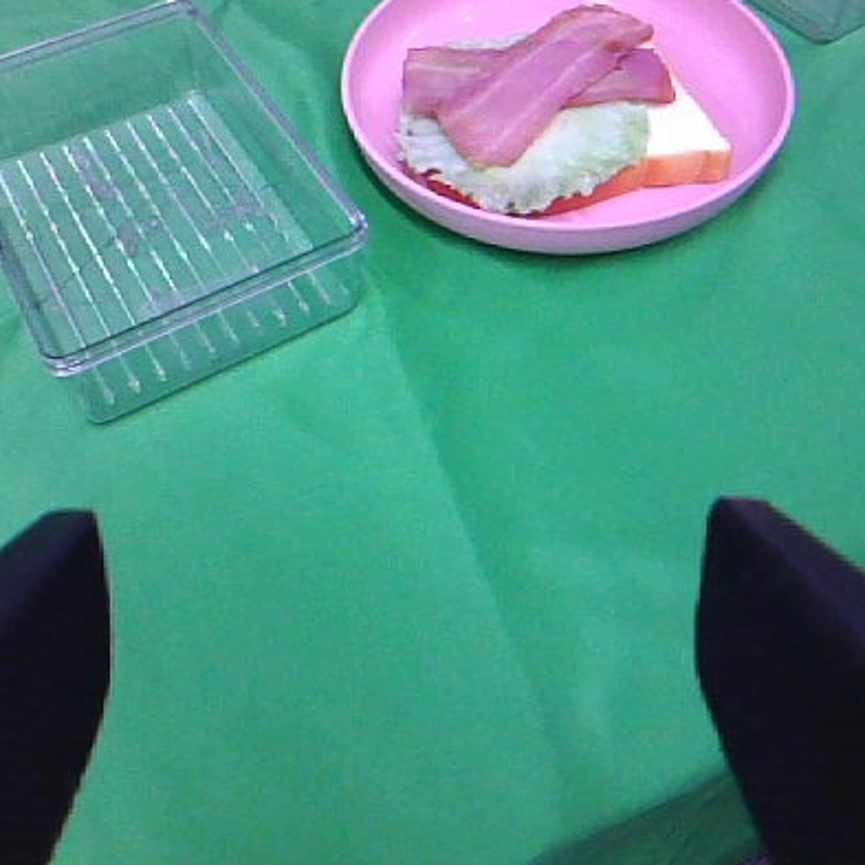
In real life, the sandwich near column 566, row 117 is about 5 inches long.
